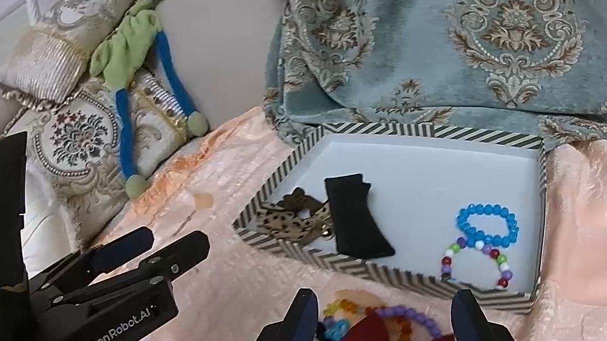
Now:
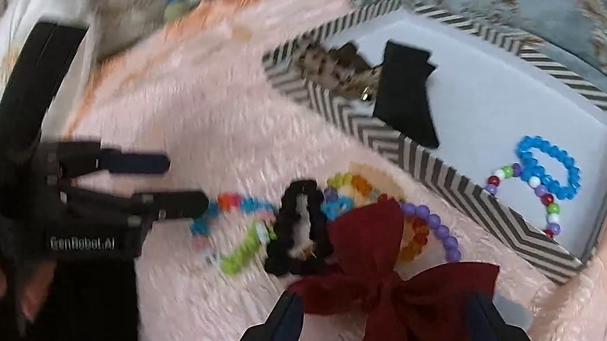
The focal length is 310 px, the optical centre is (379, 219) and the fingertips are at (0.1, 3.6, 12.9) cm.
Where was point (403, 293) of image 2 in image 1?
out of view
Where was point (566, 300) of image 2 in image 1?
[533, 326]
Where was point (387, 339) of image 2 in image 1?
out of view
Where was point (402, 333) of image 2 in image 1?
out of view
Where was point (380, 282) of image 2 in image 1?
out of view
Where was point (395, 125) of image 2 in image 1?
[356, 255]
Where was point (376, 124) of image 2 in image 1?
[342, 258]
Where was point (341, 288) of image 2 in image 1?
out of view
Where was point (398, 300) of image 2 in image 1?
out of view
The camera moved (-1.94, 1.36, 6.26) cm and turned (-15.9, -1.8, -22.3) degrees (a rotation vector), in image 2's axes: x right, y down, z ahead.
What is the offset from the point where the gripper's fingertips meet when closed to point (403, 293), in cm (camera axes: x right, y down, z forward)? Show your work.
Match in image 1: out of view, so can't triangulate
Depth by eye ≈ 13.3 cm
Right of the camera = (x - centre x) * depth / focal length = (403 - 379) * 13.3 / 310 = 1.0 cm
Down from the camera = (y - centre y) * depth / focal length = (293 - 219) * 13.3 / 310 = 3.2 cm
Offset = (right, down, depth) - fingertips = (1.0, 3.2, 13.3) - (0.1, 3.6, 12.9) = (0.9, -0.4, 0.4) cm
Would closing now pinch that exact spot? yes
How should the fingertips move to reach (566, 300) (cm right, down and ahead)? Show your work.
Match in image 1: (533, 326)
Lens distortion: too large to triangulate
Depth by eye ≈ 16.2 cm
Right of the camera ≈ 11.6 cm
Down from the camera ≈ 5.1 cm
Offset = (right, down, depth) - fingertips = (11.6, 5.1, 16.2) - (0.1, 3.6, 12.9) = (11.5, 1.5, 3.3) cm
Would closing now pinch that exact spot? no
